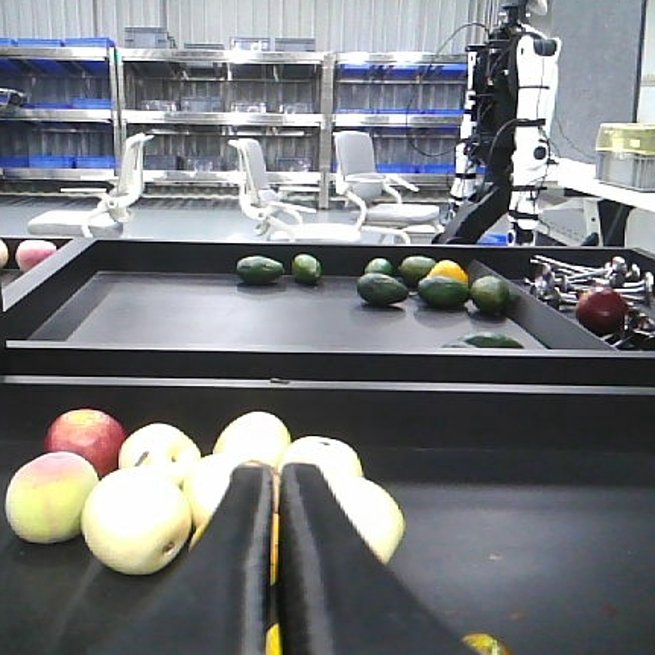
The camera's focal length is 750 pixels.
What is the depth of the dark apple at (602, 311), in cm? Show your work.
True size ≈ 7.7 cm
Edges: (584, 292), (619, 328)
Size in pixels = √((619 − 584)² + (328 − 292)²) = 50 px
Distance from the camera = focal length × true size ÷ size in pixels = 750 × 7.7 ÷ 50 = 115.5 cm
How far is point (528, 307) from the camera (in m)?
1.249
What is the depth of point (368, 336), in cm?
117.8
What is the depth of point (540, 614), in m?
0.558
